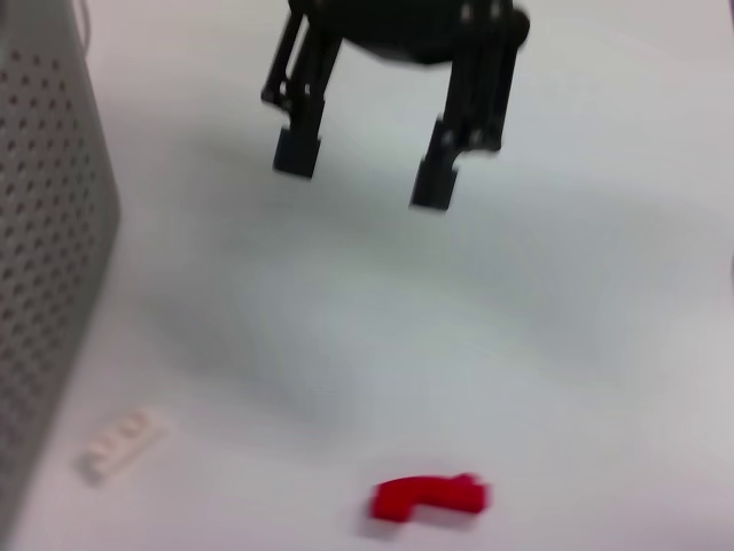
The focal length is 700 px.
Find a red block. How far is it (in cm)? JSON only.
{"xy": [430, 499], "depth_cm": 28.9}
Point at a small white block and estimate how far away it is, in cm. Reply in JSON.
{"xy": [116, 445], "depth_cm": 29.2}
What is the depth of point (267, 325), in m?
0.336
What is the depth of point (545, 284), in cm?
36.4
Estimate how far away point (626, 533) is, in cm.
29.7
